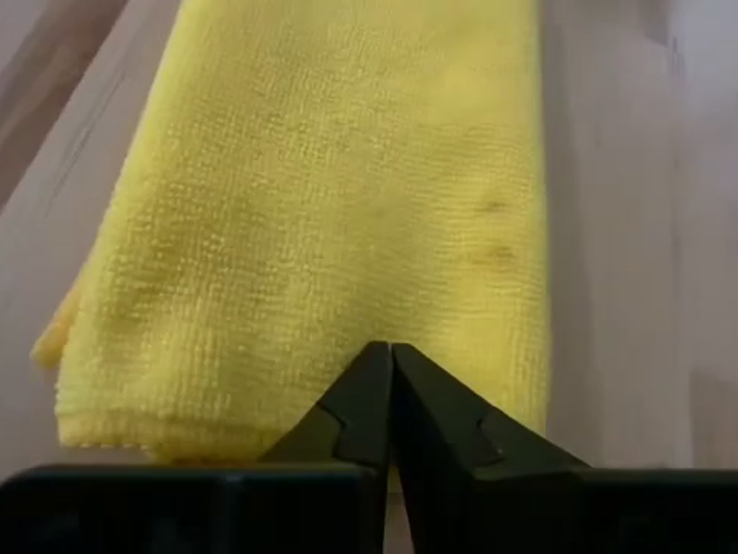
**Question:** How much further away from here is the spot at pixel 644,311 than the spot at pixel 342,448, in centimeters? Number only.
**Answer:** 8.8

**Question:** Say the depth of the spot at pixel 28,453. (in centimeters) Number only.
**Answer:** 9.4

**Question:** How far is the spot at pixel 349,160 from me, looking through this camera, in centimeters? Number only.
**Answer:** 12.0

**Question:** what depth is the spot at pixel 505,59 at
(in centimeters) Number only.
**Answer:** 14.8

